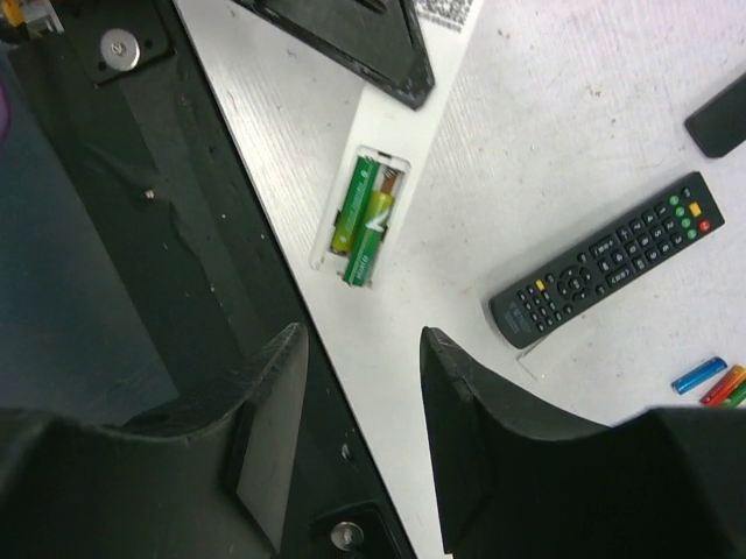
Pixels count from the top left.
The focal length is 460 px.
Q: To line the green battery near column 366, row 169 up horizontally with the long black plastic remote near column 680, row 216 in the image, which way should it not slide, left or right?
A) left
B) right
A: A)
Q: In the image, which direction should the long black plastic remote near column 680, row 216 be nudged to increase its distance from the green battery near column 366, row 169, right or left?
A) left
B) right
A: B)
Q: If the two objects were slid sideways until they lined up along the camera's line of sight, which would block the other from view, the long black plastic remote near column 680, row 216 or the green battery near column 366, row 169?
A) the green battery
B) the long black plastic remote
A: A)
